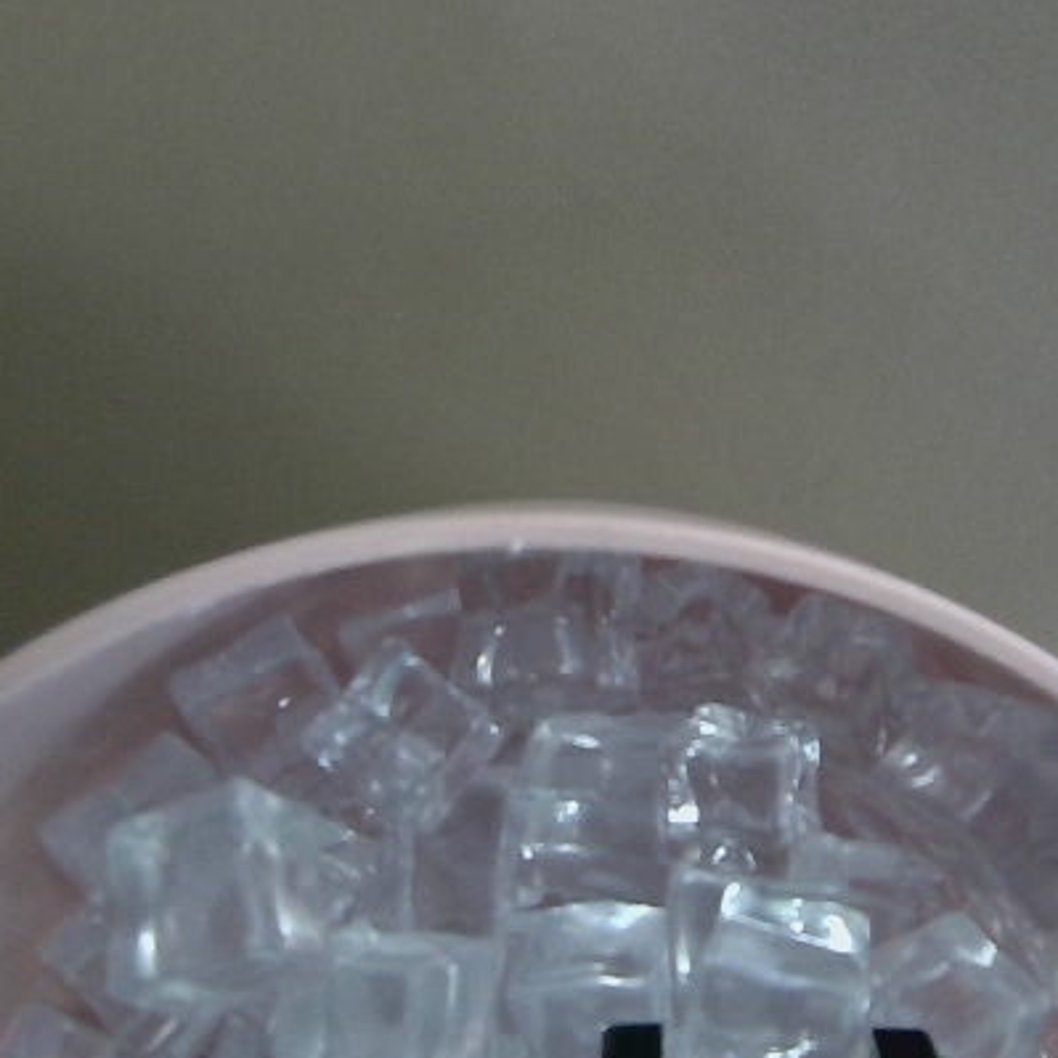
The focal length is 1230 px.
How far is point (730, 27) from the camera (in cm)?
21.0
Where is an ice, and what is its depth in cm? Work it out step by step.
Position in the image: (584, 963)
Edges: (505, 989), (666, 989)
Size in the image = 666 − 505 = 161 px
Actual size ≈ 2.3 cm
Depth = focal length × actual size / size in the image = 1230 × 2.3 / 161 = 17.6 cm
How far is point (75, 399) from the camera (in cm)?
21.7
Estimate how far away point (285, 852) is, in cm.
16.5
